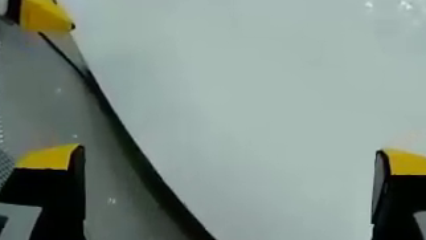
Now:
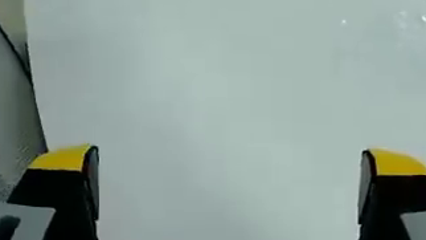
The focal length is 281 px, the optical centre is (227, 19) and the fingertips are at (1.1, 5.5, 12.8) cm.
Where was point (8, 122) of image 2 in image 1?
[84, 138]
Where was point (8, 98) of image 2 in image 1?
[82, 118]
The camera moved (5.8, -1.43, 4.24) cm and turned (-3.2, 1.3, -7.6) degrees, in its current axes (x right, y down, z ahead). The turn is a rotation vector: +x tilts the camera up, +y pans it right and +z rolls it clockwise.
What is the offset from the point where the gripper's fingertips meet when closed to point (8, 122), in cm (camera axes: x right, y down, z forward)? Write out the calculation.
Match in image 1: (84, 138)
Lens distortion: too large to triangulate
Estimated depth ≈ 20.2 cm
Right of the camera ≈ -21.8 cm
Down from the camera ≈ 10.3 cm
Offset = (right, down, depth) - fingertips = (-21.8, 10.3, 20.2) - (1.1, 5.5, 12.8) = (-22.9, 4.8, 7.4) cm
If I closed now, would that point be between the fingertips? no
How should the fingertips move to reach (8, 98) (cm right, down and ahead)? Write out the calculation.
Match in image 1: (82, 118)
Lens distortion: too large to triangulate
Estimated depth ≈ 22.6 cm
Right of the camera ≈ -23.6 cm
Down from the camera ≈ 8.6 cm
Offset = (right, down, depth) - fingertips = (-23.6, 8.6, 22.6) - (1.1, 5.5, 12.8) = (-24.7, 3.1, 9.8) cm
If I closed now, would that point be between the fingertips? no
